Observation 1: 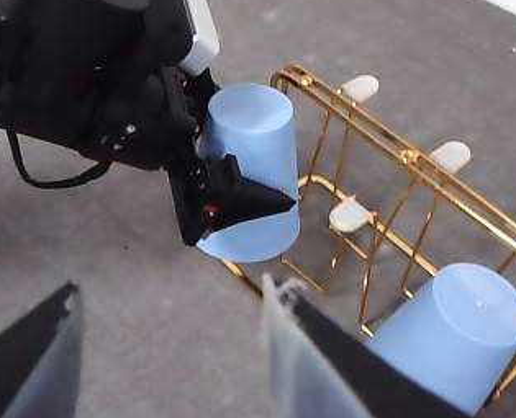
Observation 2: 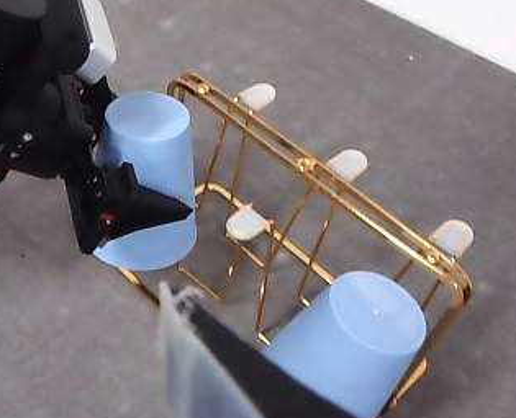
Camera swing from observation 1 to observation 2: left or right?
Right
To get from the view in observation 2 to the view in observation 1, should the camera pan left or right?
Left
